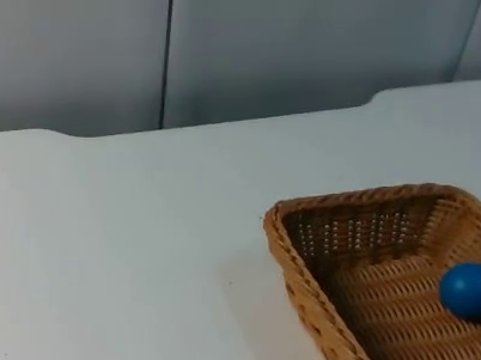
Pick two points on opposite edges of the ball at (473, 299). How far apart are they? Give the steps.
True size ~ 4.6 cm
Edges: (473, 263), (473, 322)
Apparent size = 322 - 263 = 59 px
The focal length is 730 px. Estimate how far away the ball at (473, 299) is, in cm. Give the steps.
Depth = focal length * true size / apparent size = 730 * 4.6 / 59 = 56.9 cm
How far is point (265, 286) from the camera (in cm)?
62.3
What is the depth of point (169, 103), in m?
0.871
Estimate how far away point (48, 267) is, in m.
0.629
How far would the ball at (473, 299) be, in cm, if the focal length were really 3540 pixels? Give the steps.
Depth = focal length * true size / apparent size = 3540 * 4.6 / 59 = 276.0 cm
